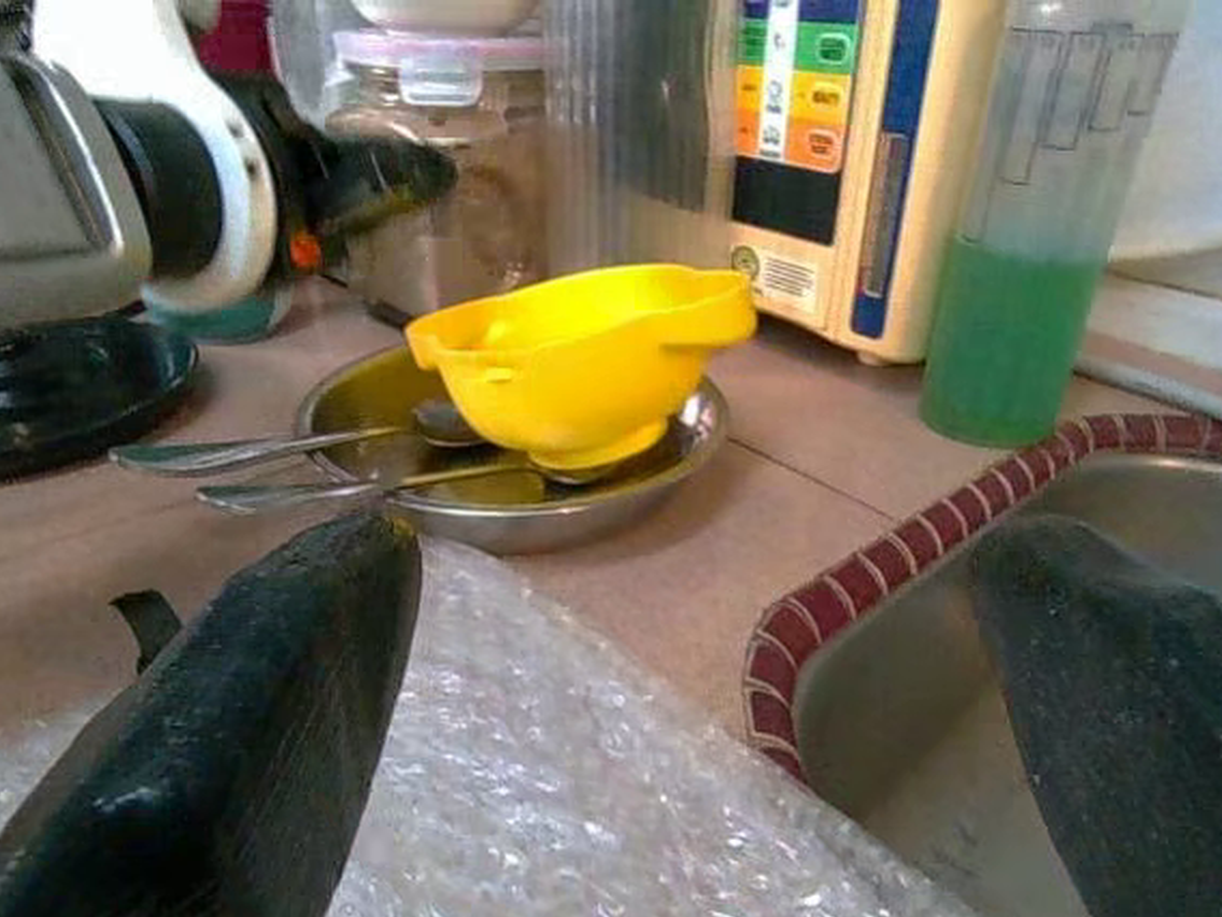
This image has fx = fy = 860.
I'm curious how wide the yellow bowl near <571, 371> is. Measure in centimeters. about 10.7 centimeters
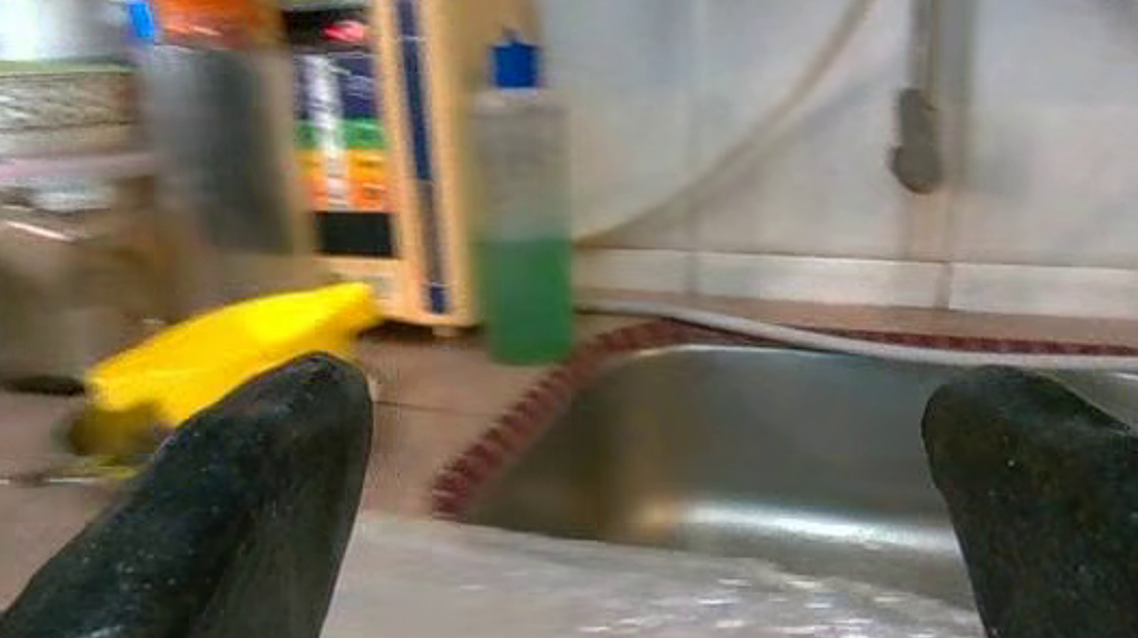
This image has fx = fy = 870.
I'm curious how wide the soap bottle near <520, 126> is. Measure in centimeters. about 5.3 centimeters
